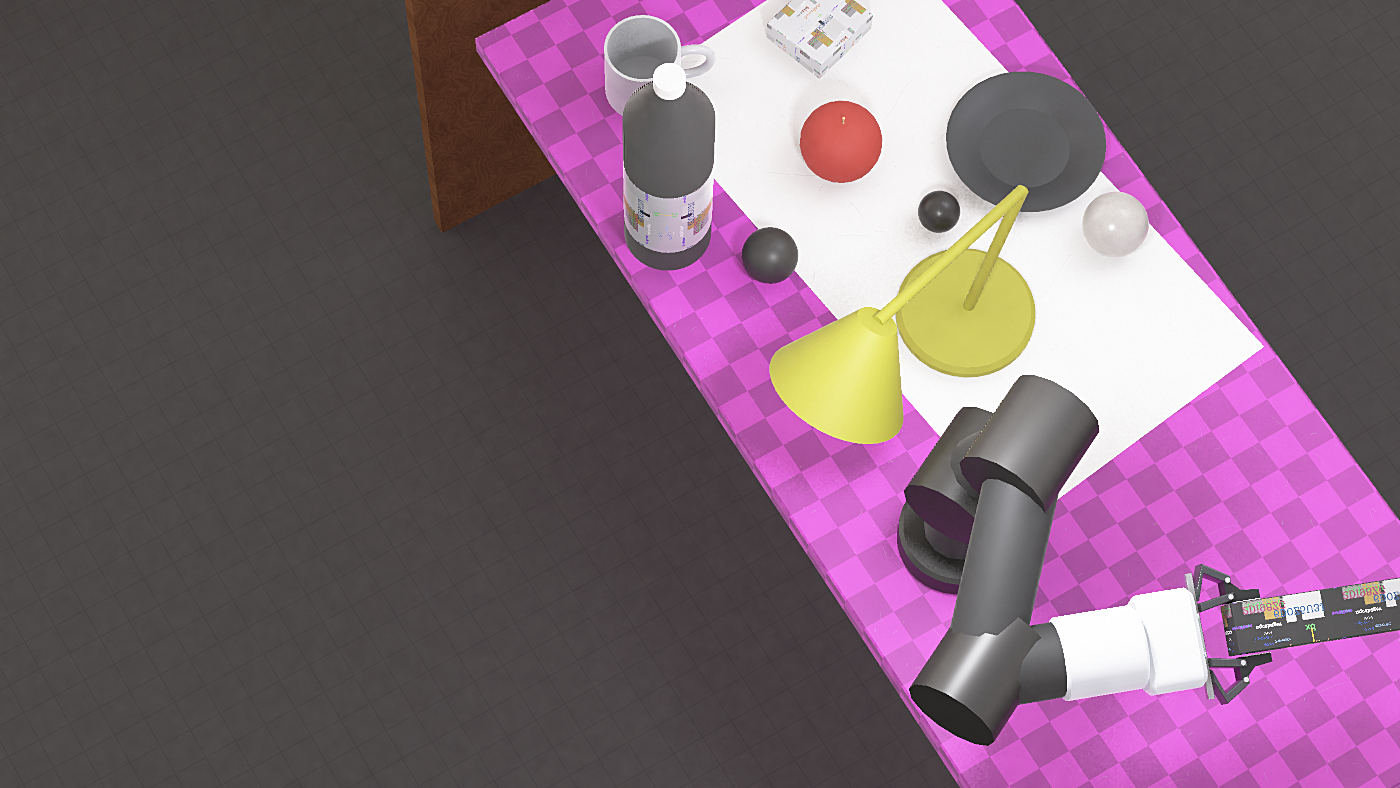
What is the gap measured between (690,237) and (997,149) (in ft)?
1.14

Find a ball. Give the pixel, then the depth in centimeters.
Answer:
(770, 255), 314.7 centimeters

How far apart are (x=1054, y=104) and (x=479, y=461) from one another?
3.012 ft

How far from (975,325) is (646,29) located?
0.46 metres

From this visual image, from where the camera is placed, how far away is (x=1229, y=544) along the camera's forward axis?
3.09 meters

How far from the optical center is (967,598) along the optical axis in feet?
9.12

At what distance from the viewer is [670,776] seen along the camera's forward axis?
366.6cm

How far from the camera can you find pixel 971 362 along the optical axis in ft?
10.31

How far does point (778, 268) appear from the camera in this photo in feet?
10.34

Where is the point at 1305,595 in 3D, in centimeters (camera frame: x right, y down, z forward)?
(53.5, 17.8, 281.5)

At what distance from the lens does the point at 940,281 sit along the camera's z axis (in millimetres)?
3178

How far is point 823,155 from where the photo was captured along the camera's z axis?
3186 millimetres

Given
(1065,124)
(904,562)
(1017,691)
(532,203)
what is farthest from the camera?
(532,203)

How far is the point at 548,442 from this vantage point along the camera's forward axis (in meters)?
3.84

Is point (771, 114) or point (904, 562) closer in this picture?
point (904, 562)

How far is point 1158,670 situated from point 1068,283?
0.54 metres

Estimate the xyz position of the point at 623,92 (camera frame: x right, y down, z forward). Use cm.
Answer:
(-7.7, -30.5, 322.5)

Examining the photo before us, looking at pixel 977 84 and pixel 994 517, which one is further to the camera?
pixel 977 84
